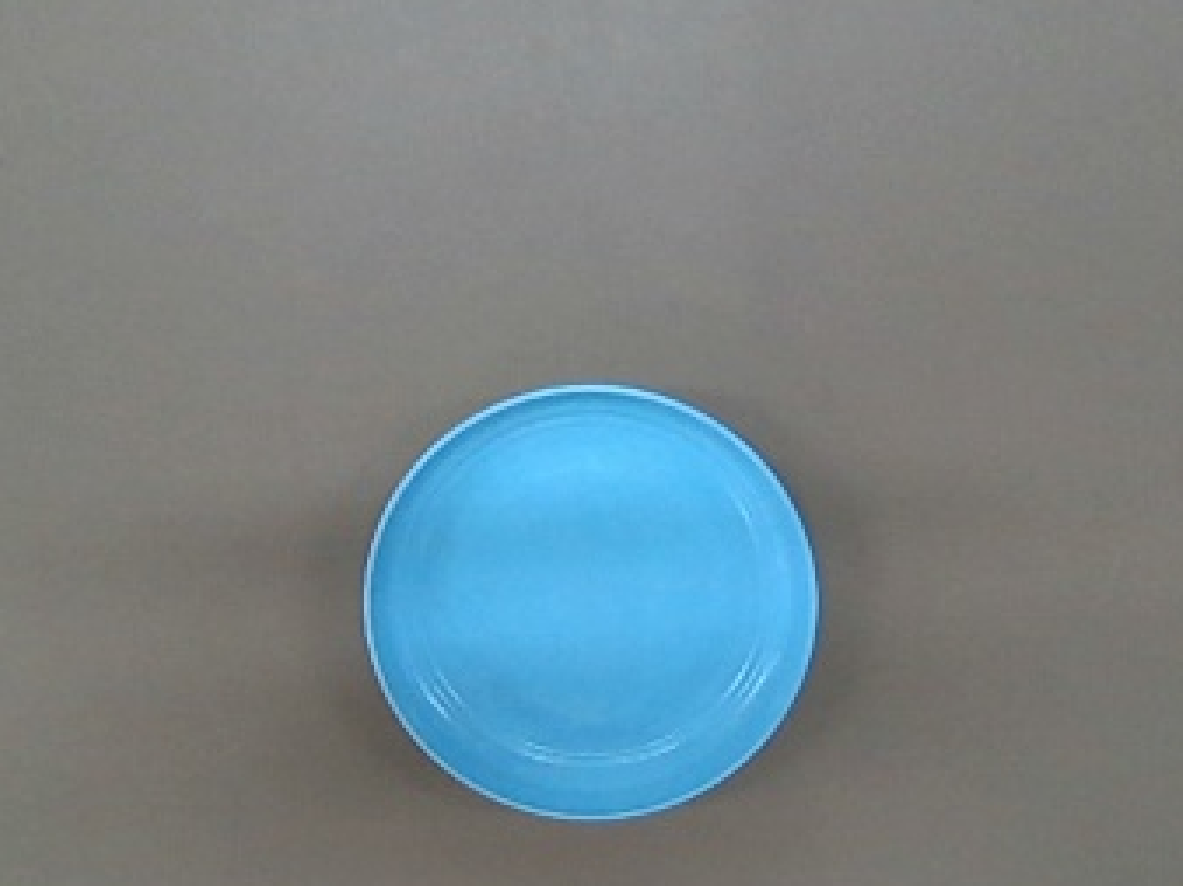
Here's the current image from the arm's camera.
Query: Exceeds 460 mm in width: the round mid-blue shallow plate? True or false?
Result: False.
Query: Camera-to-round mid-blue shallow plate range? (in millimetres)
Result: 609
